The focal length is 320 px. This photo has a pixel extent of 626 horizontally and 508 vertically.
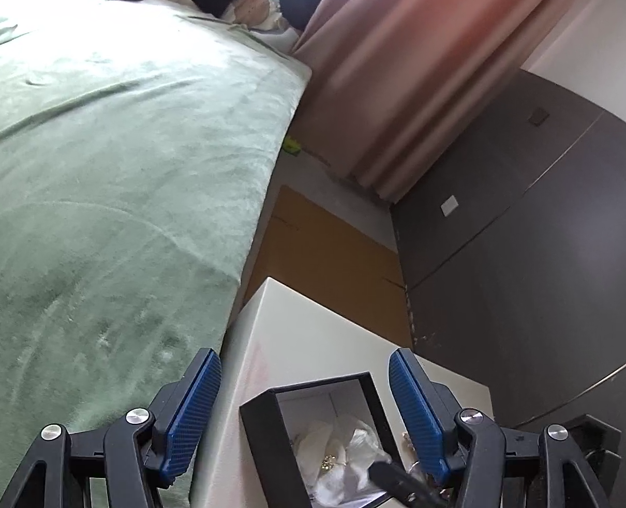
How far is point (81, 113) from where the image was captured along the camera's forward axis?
33.2 centimetres

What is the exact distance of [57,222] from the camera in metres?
0.229

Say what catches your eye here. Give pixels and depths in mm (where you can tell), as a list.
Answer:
- white bench (249, 366): 267 mm
- black box (262, 448): 202 mm
- bed (68, 200): 250 mm
- clear plastic bag (342, 459)
- pink curtain (425, 40): 1145 mm

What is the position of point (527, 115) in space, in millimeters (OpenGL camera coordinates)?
(951, 625, -1081)

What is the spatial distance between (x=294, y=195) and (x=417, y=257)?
61.9 cm

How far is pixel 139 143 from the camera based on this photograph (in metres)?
0.365

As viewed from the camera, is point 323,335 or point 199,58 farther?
point 199,58

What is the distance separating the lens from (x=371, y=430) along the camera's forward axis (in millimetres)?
247

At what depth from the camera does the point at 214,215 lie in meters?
0.367

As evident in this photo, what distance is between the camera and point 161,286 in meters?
0.265

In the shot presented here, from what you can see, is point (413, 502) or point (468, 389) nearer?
point (413, 502)

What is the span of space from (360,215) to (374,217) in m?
0.112

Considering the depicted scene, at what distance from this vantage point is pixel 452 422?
7.3 cm

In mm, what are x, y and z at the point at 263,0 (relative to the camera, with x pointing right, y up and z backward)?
(-226, 1232, -1163)

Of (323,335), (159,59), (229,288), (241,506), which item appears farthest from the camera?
(159,59)

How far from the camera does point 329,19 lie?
1136mm

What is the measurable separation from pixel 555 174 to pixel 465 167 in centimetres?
52.5

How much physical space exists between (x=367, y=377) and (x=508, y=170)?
1206 mm
